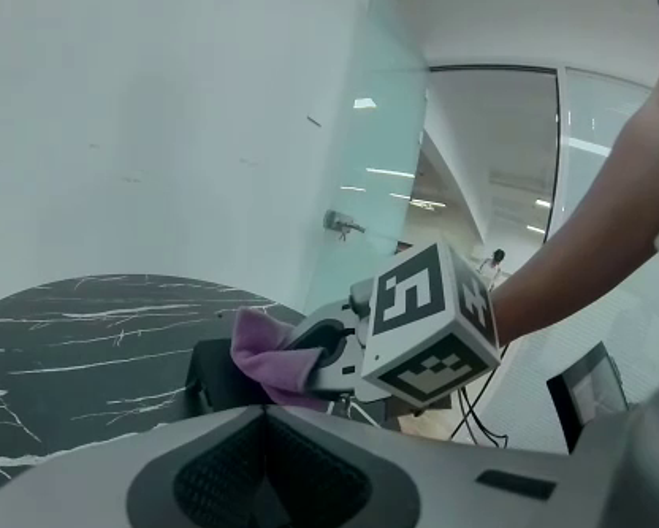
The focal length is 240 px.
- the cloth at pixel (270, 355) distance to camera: 0.206 m
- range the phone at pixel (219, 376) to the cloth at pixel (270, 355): 0.056 m
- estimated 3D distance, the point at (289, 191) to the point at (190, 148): 0.415 m
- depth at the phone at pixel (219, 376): 0.196 m
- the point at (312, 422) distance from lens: 0.083 m
